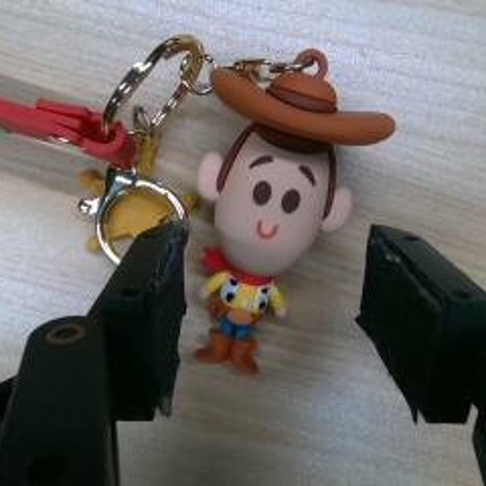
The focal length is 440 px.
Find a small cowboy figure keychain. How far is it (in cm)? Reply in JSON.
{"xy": [270, 185], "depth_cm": 8.1}
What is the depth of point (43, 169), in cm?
11.2
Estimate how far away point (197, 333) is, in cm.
11.8
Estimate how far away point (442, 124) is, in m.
0.12
